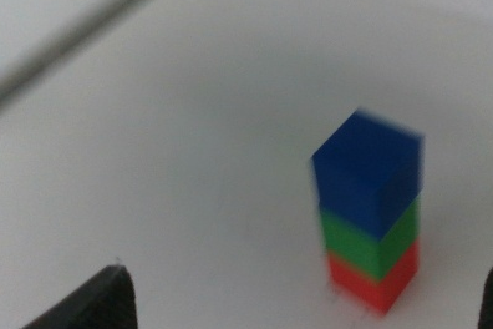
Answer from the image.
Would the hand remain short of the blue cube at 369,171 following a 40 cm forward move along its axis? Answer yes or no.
No
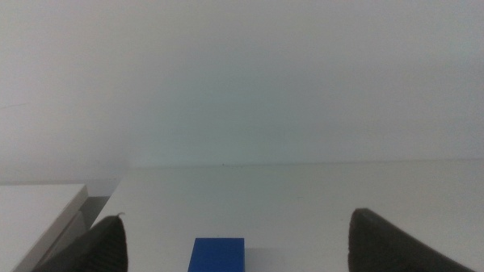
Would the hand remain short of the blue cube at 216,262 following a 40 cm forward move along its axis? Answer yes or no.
No
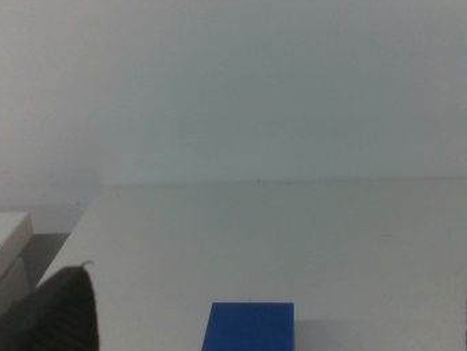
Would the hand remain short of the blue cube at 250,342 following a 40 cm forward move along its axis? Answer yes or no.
No
